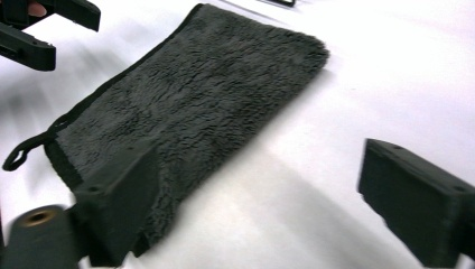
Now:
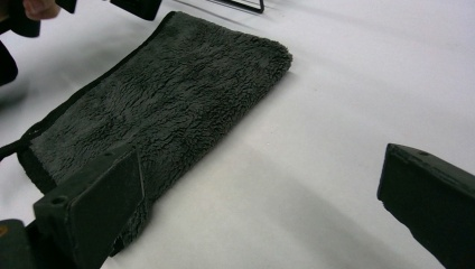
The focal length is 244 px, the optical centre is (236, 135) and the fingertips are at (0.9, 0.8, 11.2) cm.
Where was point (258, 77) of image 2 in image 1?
[292, 73]
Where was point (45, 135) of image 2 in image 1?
[71, 127]
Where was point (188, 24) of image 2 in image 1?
[217, 17]
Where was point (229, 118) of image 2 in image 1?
[261, 116]
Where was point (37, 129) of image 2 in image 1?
[63, 121]
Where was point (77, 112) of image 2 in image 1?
[103, 105]
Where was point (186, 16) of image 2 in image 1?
[214, 8]
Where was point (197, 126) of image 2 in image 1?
[228, 124]
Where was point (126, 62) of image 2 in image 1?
[151, 55]
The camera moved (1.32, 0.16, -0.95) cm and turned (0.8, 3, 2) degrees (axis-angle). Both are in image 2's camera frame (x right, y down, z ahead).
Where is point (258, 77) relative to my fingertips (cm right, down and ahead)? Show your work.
Match in image 1: (292, 73)
Lens distortion: small
Corrected for the turn = (292, 73) rotated by (-0.8, -3, -2) degrees = (276, 76)
Parallax in x = 276 - 258 = 18 px
Pixels from centre = 276 - 236 = 40 px
Depth = (focal length * move right - pixels from centre * move ahead) / parallax = (244 * 1.32 - 40 * (-0.95)) / 18 = (322.08 - (-38)) / 18 = 360.08 / 18 = 20.0 cm
Right of the camera = (x - centre x) * depth / focal length = (258 - 236) * 20.0 / 244 = 1.8 cm
Down from the camera = (y - centre y) * depth / focal length = (77 - 135) * 20.0 / 244 = -4.8 cm
From the fingertips = (right, down, depth) - fingertips = (1.8, -4.8, 20.0) - (0.9, 0.8, 11.2) = (0.9, -5.6, 8.8) cm
Between the fingers? no
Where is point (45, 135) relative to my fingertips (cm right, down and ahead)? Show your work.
Match in image 1: (71, 127)
Lens distortion: small
Corrected for the turn = (71, 127) rotated by (-0.8, -3, -2) degrees = (52, 136)
Parallax in x = 52 - 45 = 7 px, too small to triangulate
Estimated depth: about 20.6 cm
Right of the camera: about -16.3 cm
Down from the camera: about 0.0 cm
From the fingertips = (right, down, depth) - fingertips = (-16.3, 0.0, 20.6) - (0.9, 0.8, 11.2) = (-17.2, -0.8, 9.4) cm
Between the fingers? no
